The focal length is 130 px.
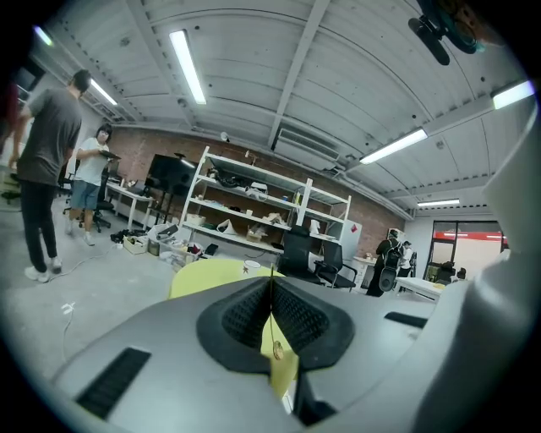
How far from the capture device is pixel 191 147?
2.927 metres

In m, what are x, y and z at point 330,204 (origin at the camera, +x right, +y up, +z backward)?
(1.745, 0.313, -3.476)

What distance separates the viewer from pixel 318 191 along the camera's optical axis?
2669 mm

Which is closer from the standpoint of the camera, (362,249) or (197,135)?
(197,135)

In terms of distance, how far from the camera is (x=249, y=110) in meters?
2.297

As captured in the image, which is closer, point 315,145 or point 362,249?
point 315,145

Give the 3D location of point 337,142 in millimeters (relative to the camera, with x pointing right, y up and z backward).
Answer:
(1389, 1479, -2226)

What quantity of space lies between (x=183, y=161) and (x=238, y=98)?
179.2 cm

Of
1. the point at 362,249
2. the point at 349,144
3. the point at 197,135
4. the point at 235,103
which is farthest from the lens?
the point at 362,249

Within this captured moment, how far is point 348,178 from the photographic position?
3.141 meters

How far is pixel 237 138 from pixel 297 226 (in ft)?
8.843

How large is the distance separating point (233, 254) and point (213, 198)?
1443 millimetres

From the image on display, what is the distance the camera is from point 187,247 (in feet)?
6.274

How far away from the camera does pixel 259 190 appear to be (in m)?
2.414

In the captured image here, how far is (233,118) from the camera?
2656 mm

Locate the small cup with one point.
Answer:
(251, 268)

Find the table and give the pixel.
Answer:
(207, 278)

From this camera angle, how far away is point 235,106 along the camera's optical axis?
2228 mm

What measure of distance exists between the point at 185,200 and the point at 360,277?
4907 mm
